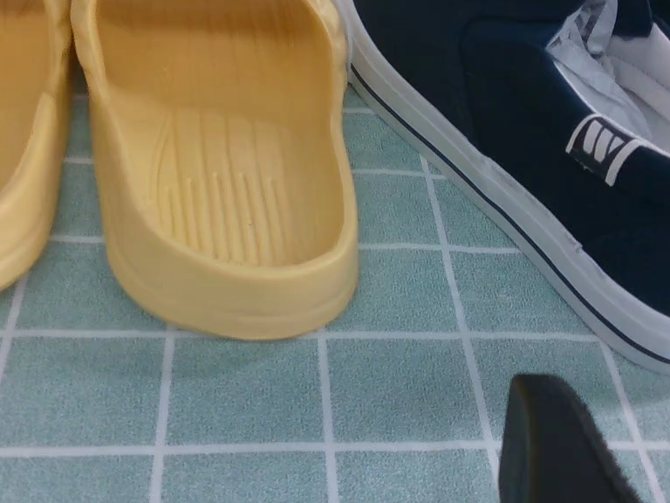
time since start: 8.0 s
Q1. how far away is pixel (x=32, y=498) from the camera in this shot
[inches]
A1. 8.0

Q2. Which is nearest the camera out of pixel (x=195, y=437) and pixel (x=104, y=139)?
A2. pixel (x=195, y=437)

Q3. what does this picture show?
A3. a pair of yellow slip-on shoes next to a navy shoe with a white sole on a green checked surface, with a dark gripper finger at the bottom edge.

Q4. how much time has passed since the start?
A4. 8.0 seconds

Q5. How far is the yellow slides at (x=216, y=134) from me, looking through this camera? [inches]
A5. 11.4

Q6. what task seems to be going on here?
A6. probably picking up or arranging footwear

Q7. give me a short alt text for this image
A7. yellow slip-ons and a navy shoe on a green grid-patterned surface.

